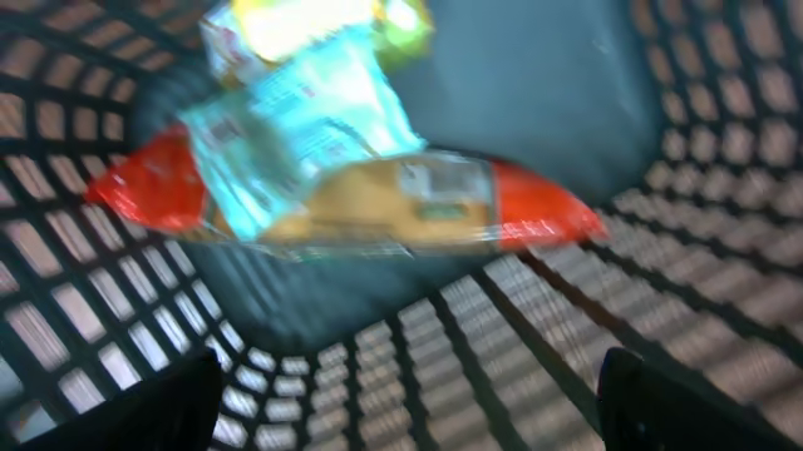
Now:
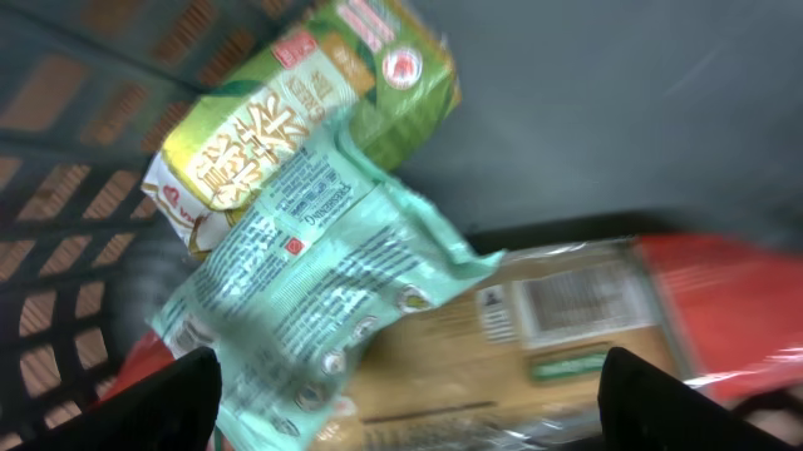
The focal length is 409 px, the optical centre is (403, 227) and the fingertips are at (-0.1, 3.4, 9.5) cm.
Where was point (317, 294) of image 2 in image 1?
[316, 126]
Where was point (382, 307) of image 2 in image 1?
[351, 145]
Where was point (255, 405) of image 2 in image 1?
[250, 183]
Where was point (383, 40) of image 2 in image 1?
out of view
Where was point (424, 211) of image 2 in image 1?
[393, 100]
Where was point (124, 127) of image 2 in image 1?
out of view
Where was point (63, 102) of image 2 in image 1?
out of view
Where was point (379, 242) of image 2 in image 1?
[362, 109]
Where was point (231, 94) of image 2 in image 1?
out of view
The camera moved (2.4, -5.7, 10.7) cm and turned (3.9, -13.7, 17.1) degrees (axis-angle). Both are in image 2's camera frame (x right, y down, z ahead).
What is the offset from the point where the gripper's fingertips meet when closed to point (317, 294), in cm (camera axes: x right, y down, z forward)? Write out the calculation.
Same point in image 1: (316, 126)
Lens distortion: small
Without the rotation = (316, 126) rotated by (-3.9, 13.7, -17.1) degrees = (394, 172)
Parallax in y = 172 - 294 = -122 px
Pixels from centre = 172 - 227 = -55 px
Depth = (focal length * move down - pixels from centre * move ahead) / parallax = (409 * (-5.7) - (-55) * 10.7) / (-122) = (-2331.3 - (-588.5)) / (-122) = -1742.8 / (-122) = 14.3 cm
Right of the camera = (x - centre x) * depth / focal length = (317 - 403) * 14.3 / 409 = -3.0 cm
Down from the camera = (y - centre y) * depth / focal length = (294 - 227) * 14.3 / 409 = 2.3 cm
From the fingertips = (right, down, depth) - fingertips = (-3.0, 2.3, 14.3) - (-0.1, 3.4, 9.5) = (-2.9, -1.1, 4.8) cm
If I closed now, would that point be between the fingertips? no
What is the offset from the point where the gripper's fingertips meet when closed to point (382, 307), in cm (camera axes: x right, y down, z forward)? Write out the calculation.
Same point in image 1: (351, 145)
Lens distortion: small
Without the rotation = (351, 145) rotated by (-3.9, 13.7, -17.1) degrees = (431, 178)
Parallax in y = 178 - 307 = -129 px
Pixels from centre = 178 - 227 = -49 px
Depth = (focal length * move down - pixels from centre * move ahead) / parallax = (409 * (-5.7) - (-49) * 10.7) / (-129) = (-2331.3 - (-524.3)) / (-129) = -1807 / (-129) = 14.0 cm
Right of the camera = (x - centre x) * depth / focal length = (382 - 403) * 14.0 / 409 = -0.7 cm
Down from the camera = (y - centre y) * depth / focal length = (307 - 227) * 14.0 / 409 = 2.7 cm
From the fingertips = (right, down, depth) - fingertips = (-0.7, 2.7, 14.0) - (-0.1, 3.4, 9.5) = (-0.6, -0.7, 4.5) cm
If I closed now, would that point be between the fingertips? no
